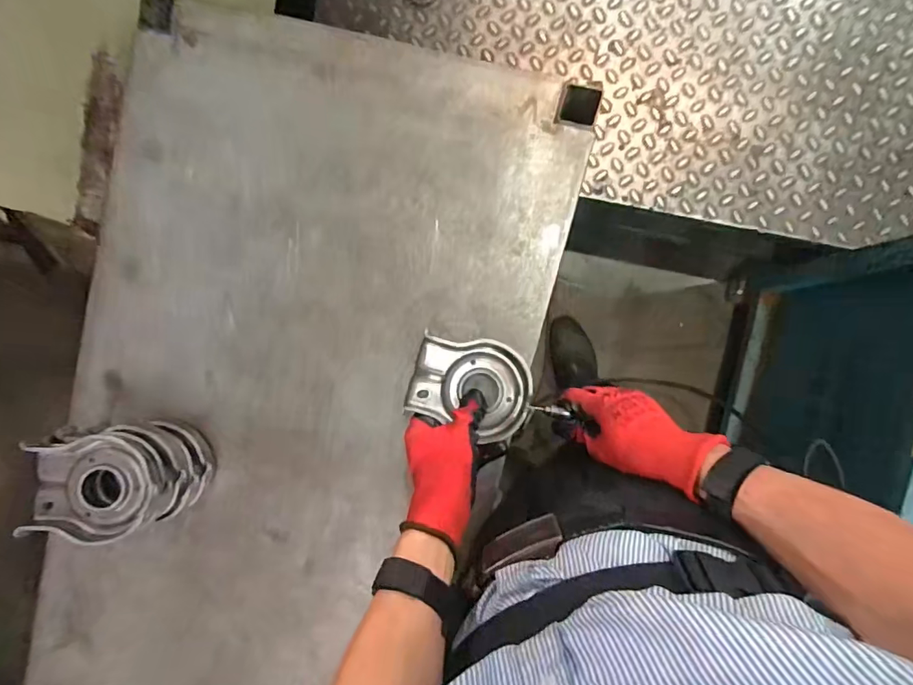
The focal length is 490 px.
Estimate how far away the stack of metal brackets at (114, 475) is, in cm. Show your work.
Edge pixels: (36, 487), (215, 471)
Physical size ≈ 19.8 cm
Apparent size = √((215 − 36)² + (487 − 471)²) = 180 px
Distance from the camera = focal length × physical size / apparent size = 490 × 19.8 / 180 = 53.9 cm
